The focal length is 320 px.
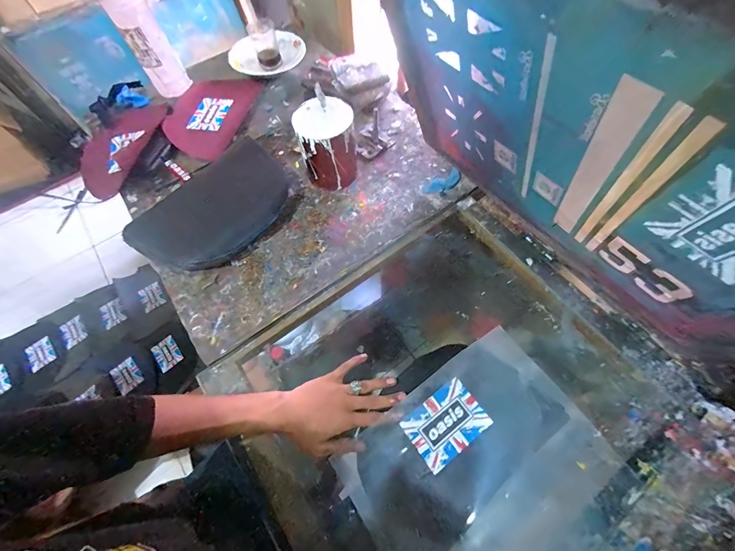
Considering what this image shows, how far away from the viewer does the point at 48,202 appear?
174.1 cm

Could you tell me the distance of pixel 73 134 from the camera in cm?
197.6

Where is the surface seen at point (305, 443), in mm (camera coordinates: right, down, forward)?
(-85, 229, 430)

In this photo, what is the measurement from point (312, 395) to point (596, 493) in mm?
407

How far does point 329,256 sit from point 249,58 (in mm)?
658

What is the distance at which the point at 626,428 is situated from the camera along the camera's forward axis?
0.465 m

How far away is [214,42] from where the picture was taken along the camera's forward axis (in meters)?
1.551

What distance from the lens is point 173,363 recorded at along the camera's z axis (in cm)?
119.9

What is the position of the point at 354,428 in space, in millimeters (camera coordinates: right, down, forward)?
(-18, 216, 445)

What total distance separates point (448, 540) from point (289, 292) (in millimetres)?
426

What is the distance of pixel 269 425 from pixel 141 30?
0.876 metres

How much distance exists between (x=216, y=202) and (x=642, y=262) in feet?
2.283

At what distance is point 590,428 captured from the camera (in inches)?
18.04

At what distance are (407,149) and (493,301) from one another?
0.402m

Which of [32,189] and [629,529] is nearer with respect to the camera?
[629,529]

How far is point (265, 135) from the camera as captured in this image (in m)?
0.758

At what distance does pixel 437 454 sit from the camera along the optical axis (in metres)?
0.448

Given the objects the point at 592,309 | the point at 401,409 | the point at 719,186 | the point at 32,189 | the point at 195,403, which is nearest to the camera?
the point at 719,186

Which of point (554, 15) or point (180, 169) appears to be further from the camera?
point (180, 169)

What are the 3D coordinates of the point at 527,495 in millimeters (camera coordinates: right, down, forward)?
(216, 299, 427)

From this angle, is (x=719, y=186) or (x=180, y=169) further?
(x=180, y=169)

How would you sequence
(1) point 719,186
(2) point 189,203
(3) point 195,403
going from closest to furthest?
(1) point 719,186 < (3) point 195,403 < (2) point 189,203

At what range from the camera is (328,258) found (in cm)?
59.8
